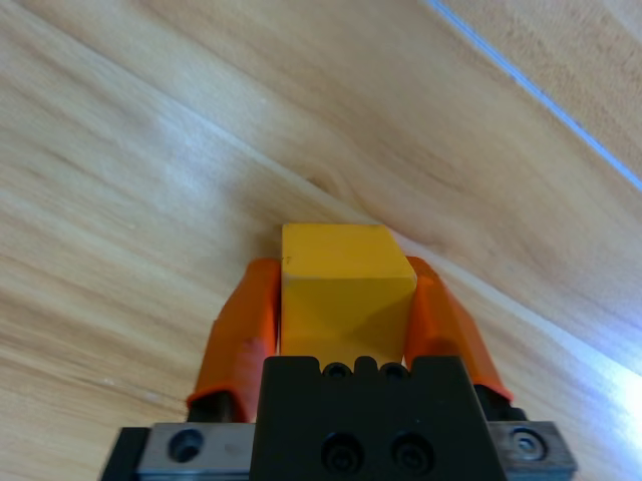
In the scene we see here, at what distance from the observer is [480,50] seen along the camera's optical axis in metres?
0.124

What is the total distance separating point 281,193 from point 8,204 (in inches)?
3.55

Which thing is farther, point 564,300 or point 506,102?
point 564,300

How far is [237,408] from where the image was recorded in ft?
0.286

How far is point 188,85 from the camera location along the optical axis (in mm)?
119

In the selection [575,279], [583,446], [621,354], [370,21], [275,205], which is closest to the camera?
[370,21]

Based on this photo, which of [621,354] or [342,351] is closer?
[342,351]

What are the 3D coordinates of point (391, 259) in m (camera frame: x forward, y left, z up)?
(0.124, -0.022, -0.003)

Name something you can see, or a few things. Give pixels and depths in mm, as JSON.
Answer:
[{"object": "yellow cube", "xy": [343, 286], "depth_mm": 115}]

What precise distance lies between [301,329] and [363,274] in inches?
1.03

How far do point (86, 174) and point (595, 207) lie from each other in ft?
0.612

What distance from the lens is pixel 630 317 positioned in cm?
18.0

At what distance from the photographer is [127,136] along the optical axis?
124 millimetres

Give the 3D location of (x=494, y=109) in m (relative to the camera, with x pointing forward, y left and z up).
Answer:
(0.132, -0.059, 0.047)

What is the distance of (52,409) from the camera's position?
0.168 metres

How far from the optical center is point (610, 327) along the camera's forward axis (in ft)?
0.597

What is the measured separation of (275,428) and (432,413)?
0.093ft

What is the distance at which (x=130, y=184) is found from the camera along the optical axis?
0.427ft
